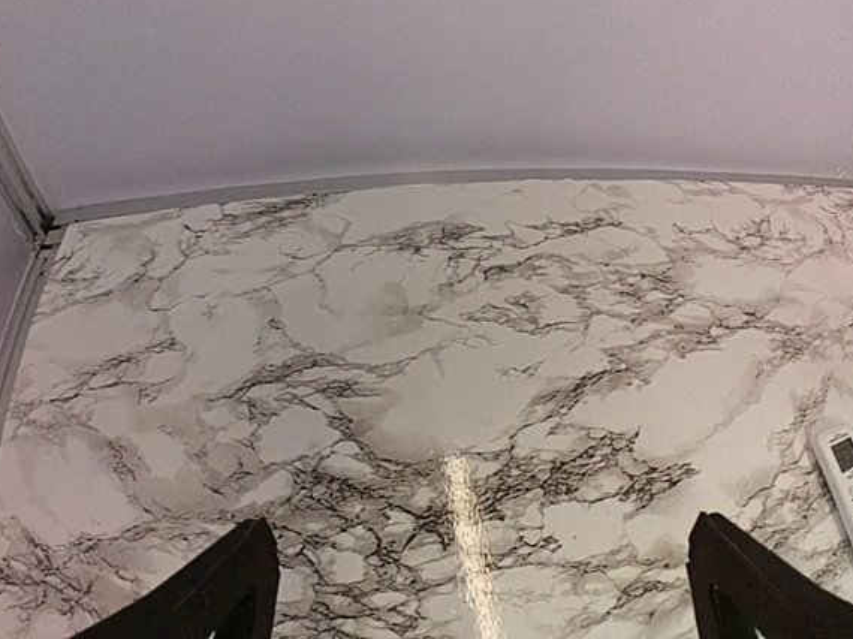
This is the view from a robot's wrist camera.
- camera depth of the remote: 31.3 centimetres.
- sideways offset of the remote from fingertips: Right: 30.3 centimetres.
